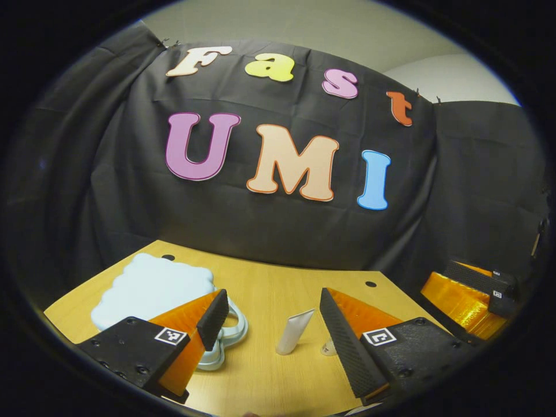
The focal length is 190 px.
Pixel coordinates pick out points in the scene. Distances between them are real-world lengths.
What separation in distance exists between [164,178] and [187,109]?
14.67 inches

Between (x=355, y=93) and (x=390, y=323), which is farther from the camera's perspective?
(x=355, y=93)

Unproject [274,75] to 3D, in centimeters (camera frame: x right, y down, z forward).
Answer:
(-1.2, -70.8, 65.5)

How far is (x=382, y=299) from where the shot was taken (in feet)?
1.872

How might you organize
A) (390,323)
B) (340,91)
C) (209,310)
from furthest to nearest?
(340,91) > (209,310) > (390,323)

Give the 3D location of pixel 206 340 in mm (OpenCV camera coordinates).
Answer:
(-40, 85, 73)

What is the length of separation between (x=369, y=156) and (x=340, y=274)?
66.3 cm

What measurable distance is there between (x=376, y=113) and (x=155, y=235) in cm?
132.6

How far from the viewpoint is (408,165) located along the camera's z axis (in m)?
0.798

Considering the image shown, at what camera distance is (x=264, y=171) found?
2.456ft

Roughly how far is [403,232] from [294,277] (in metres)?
0.682

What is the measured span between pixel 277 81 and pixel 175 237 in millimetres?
966

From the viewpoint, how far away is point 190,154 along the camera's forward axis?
2.293ft

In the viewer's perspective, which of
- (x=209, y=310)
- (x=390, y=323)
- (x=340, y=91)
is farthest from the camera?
(x=340, y=91)

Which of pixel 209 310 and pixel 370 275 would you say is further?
pixel 370 275

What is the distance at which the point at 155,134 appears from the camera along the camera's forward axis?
649mm

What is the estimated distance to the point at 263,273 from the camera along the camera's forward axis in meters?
0.725

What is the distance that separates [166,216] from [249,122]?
23.90 inches

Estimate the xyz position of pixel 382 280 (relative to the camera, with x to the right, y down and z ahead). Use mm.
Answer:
(528, 408, 759)

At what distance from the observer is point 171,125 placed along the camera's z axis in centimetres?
65.8

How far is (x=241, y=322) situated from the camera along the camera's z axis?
12.19 inches

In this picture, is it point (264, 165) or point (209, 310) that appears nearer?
point (209, 310)

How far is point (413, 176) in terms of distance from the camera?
2.649ft
